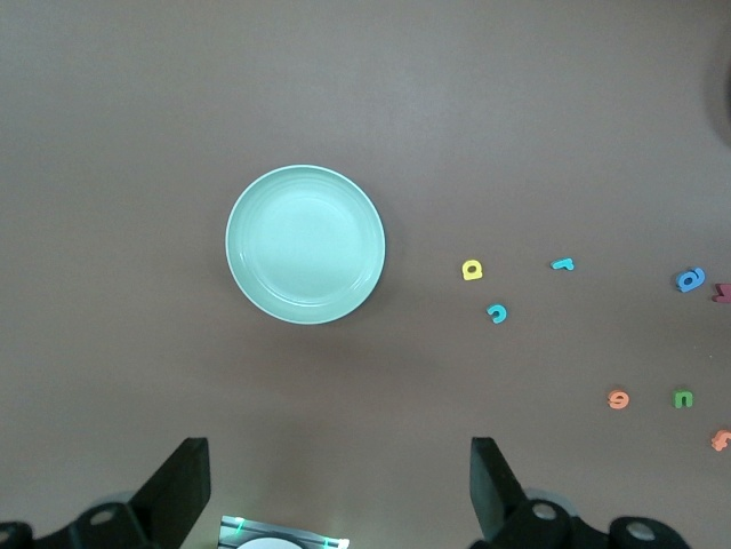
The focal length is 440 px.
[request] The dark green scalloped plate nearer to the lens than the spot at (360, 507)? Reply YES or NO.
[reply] No dark green scalloped plate in this image.
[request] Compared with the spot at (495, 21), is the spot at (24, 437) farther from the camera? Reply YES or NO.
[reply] YES.
